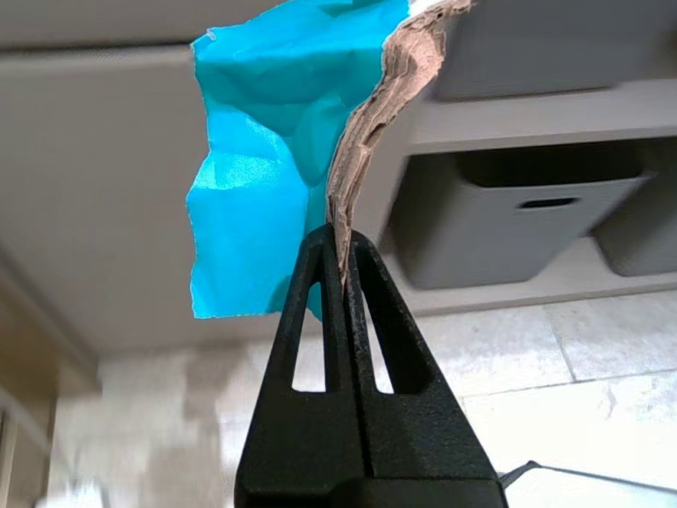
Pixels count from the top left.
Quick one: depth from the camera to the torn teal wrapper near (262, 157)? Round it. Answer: 0.14 m
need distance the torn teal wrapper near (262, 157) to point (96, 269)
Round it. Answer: 0.50 m
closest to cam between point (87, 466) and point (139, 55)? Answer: point (139, 55)
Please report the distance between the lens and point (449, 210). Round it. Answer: 0.67 m
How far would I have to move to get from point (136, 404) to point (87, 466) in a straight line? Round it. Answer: 0.12 m
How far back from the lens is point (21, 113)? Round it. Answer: 0.36 m
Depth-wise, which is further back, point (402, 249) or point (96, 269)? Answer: point (402, 249)
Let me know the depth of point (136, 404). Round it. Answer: 0.81 m
